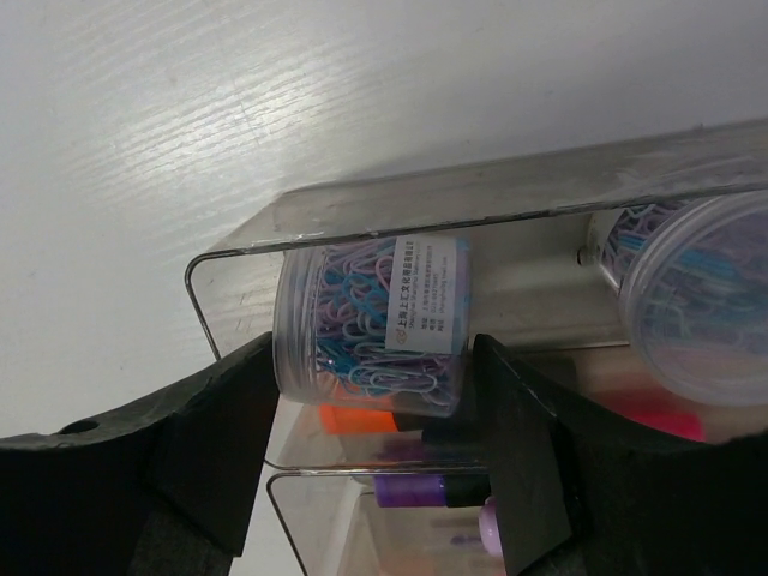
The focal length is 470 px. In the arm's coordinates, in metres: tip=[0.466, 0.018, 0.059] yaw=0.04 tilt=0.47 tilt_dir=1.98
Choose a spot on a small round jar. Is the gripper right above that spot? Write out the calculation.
Small round jar: pixel (372, 312)
Spot straight below the gripper: (376, 344)
Error right in the picture ~ 0.003 m
Error up in the picture ~ 0.020 m
Picture right, in the arm's axes = (cos(yaw), sin(yaw)) = (cos(0.04), sin(0.04)) = (0.999, 0.040)
Picture up, in the arm's axes = (-sin(yaw), cos(yaw)) = (-0.040, 0.999)
Move = error right * picture right + error up * picture up = 0.003 * (0.999, 0.040) + 0.020 * (-0.040, 0.999) = (0.002, 0.020) m
Goal = tip + move = (0.466, 0.018) + (0.002, 0.020) = (0.468, 0.038) m
Length of the move = sqrt(0.002**2 + 0.020**2) = 0.02010 m
Lined up (within 0.02 m)? 0.02010 >= 0.02, so no
